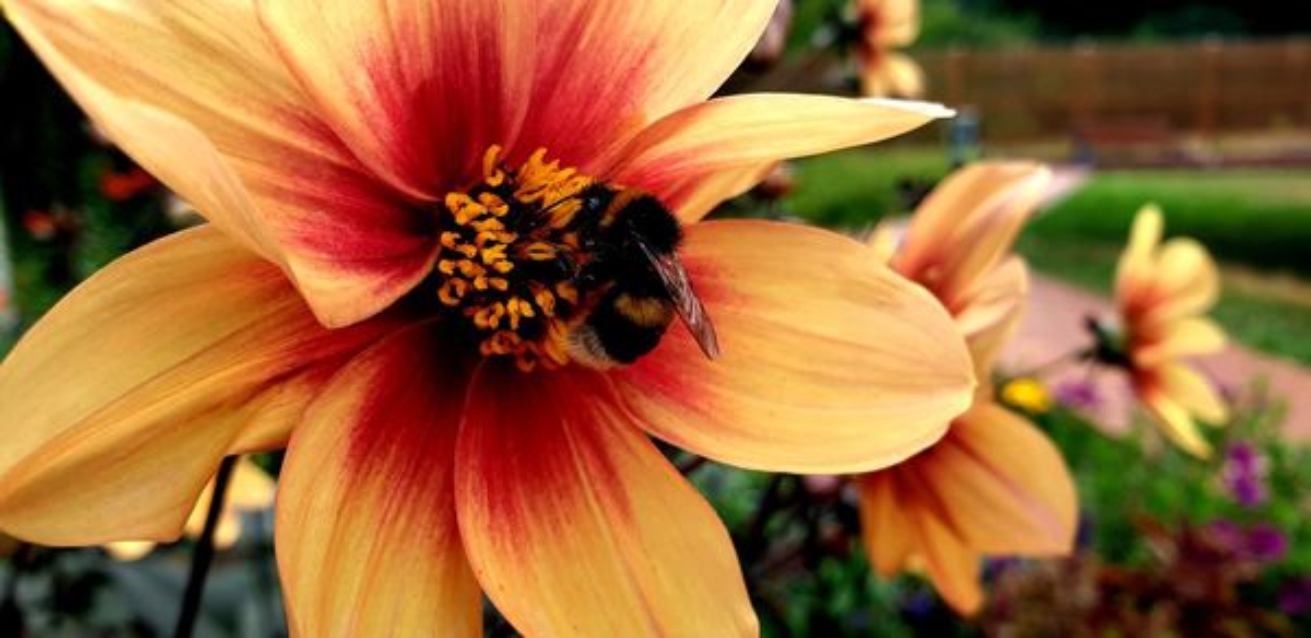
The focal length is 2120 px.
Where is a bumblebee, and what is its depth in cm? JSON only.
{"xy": [632, 280], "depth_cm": 23.2}
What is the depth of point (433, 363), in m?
0.235
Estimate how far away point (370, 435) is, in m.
0.221
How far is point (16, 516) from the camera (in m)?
0.204
